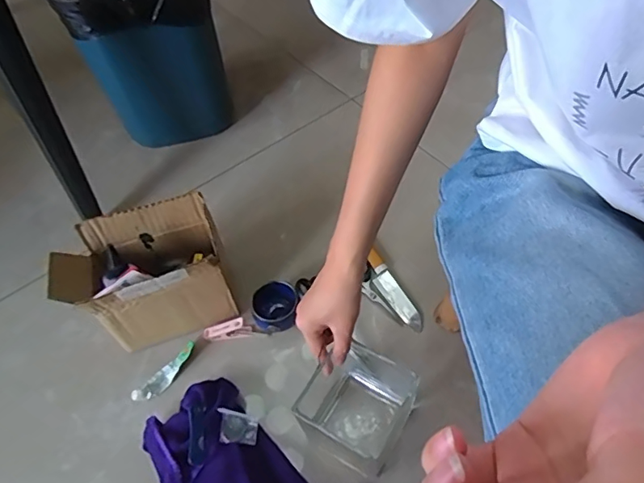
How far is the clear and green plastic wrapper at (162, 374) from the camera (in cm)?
60.9
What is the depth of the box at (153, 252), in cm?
61.1
